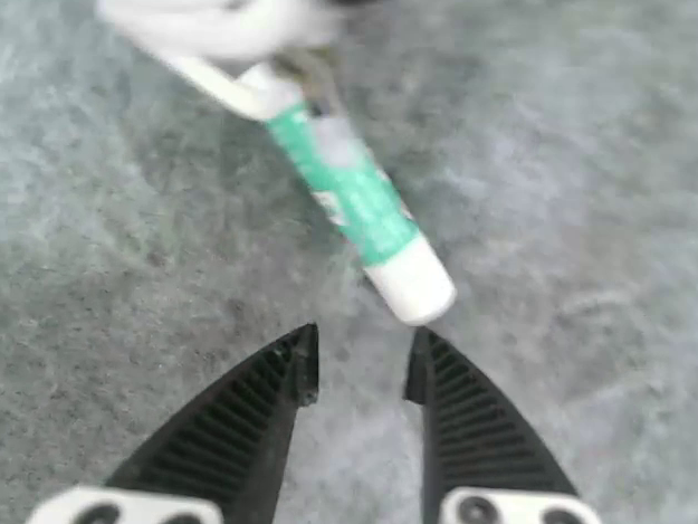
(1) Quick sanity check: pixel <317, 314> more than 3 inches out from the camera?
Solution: Yes
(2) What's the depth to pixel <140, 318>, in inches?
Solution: It's 6.8 inches away.
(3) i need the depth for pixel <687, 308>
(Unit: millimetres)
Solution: That's 170 millimetres.
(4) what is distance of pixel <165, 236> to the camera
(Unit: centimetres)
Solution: Around 16.2 centimetres.
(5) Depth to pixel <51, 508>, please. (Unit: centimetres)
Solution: It's roughly 7.2 centimetres from the lens.
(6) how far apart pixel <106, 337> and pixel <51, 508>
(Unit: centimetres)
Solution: They're about 11.1 centimetres apart.
